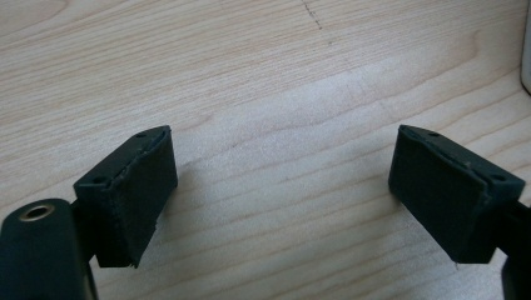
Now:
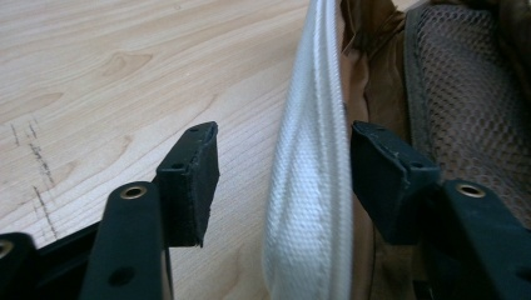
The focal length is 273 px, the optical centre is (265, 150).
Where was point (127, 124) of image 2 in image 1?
out of view
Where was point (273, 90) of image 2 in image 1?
out of view
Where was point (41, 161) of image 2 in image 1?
out of view
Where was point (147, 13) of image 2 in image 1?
out of view
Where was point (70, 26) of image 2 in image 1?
out of view
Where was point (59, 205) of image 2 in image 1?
out of view
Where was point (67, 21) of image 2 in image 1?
out of view
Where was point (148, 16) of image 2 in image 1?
out of view
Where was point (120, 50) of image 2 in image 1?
out of view
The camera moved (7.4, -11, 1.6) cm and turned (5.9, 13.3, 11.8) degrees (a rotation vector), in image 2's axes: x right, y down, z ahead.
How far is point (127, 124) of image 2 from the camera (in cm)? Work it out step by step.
In image 1: out of view, so can't triangulate
Depth by eye ≈ 17.6 cm
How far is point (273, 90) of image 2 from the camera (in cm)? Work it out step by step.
In image 1: out of view, so can't triangulate
Depth by eye ≈ 20.6 cm
